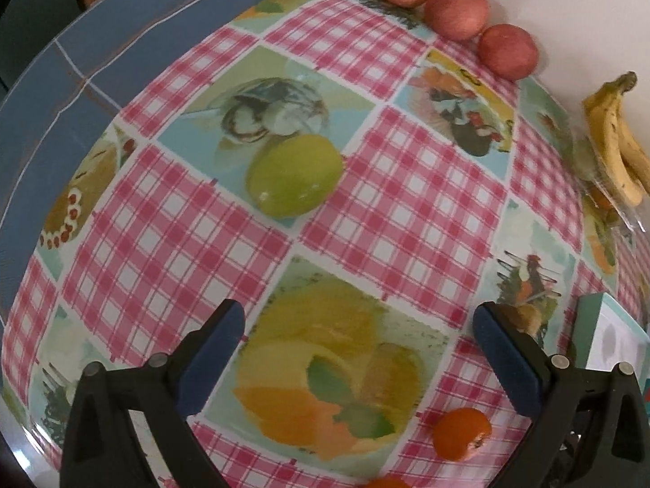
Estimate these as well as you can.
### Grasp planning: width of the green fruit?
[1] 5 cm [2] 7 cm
[1]

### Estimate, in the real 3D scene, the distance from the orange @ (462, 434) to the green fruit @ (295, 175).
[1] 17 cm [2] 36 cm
[1]

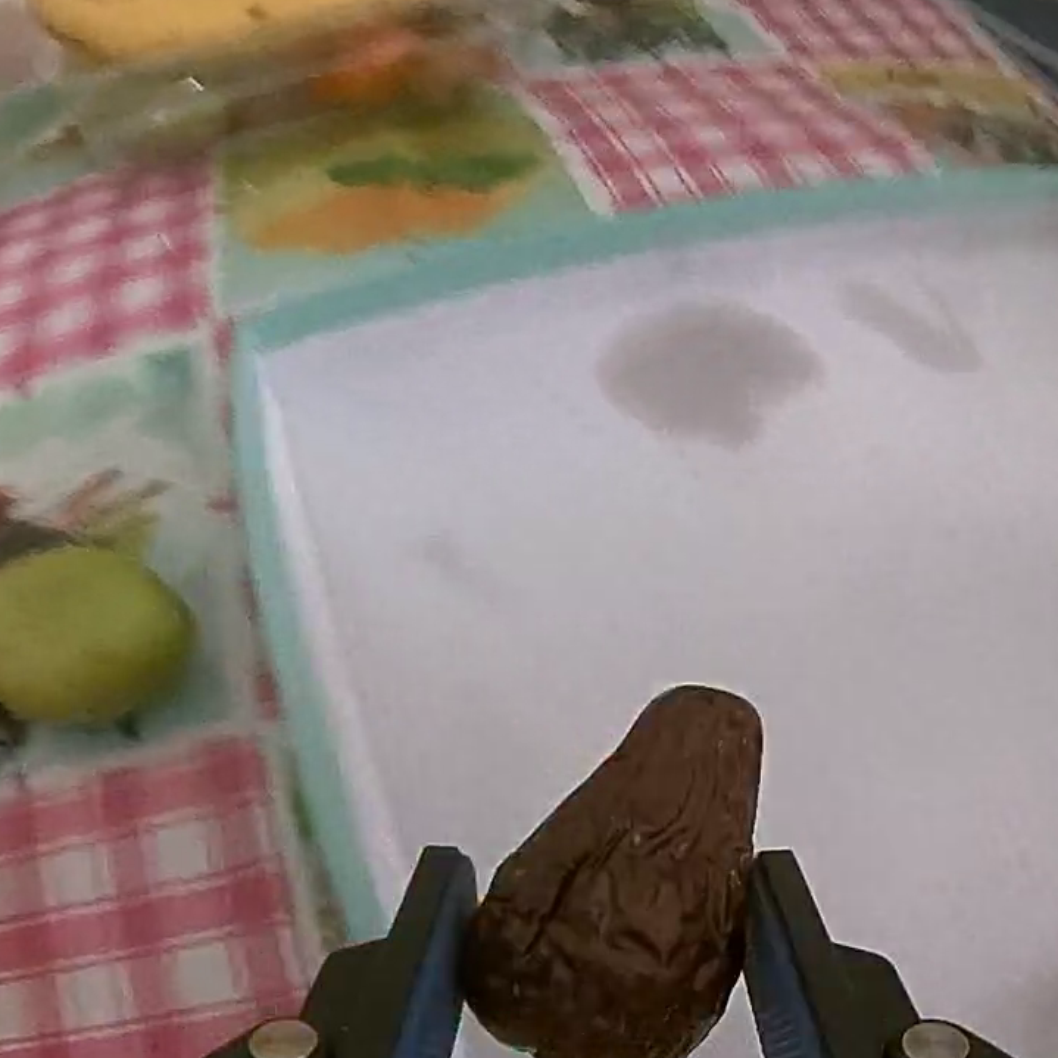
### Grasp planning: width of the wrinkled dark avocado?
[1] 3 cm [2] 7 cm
[1]

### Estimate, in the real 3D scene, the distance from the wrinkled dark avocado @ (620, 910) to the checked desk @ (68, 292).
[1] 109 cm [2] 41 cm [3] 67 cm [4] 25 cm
[4]

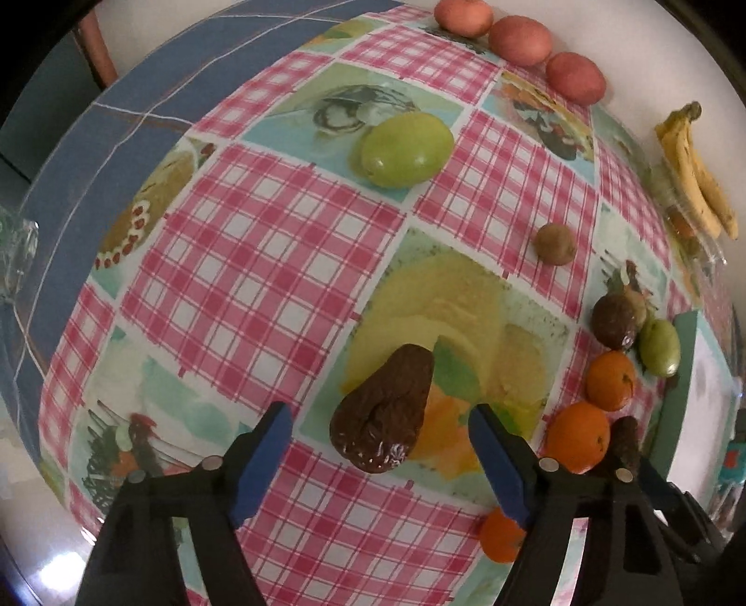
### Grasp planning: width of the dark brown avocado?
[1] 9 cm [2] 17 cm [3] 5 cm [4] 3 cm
[4]

